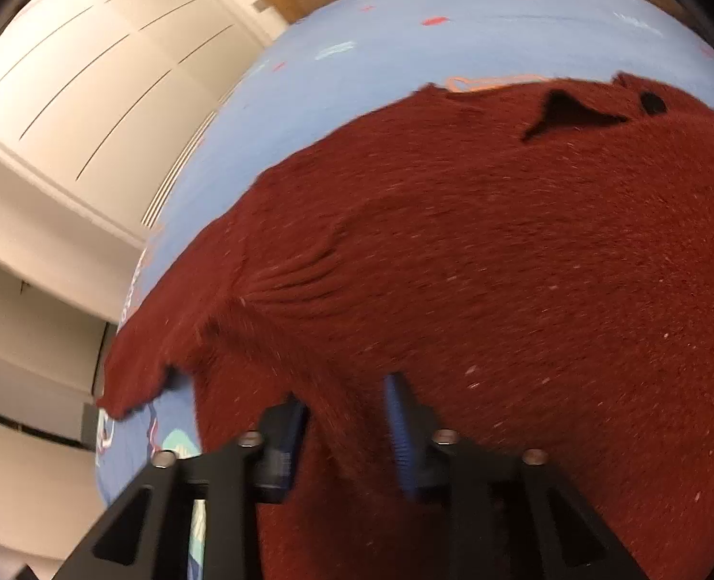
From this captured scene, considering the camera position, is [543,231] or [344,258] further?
[344,258]

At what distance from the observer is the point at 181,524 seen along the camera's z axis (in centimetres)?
4.5

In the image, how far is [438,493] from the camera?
0.059 m

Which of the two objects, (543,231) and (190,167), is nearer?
(543,231)

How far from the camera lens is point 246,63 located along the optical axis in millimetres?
1147

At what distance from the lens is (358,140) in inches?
7.42

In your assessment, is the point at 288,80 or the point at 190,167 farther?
the point at 190,167

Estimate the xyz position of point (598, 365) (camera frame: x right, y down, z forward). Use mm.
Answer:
(84, 25, 75)

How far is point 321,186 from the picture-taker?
0.183 metres

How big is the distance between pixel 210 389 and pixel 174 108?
1.193 m

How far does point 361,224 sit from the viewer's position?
0.148 m

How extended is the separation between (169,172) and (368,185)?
1.025 meters

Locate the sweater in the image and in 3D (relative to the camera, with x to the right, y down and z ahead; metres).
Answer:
(500, 264), at (0.057, -0.011, 0.109)

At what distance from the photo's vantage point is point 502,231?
11.3cm

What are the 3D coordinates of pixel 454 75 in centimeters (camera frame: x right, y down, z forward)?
(8.2, -18.2, 19.2)

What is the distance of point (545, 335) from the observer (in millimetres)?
90

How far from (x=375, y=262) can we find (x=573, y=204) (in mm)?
96

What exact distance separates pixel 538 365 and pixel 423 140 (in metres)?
0.138
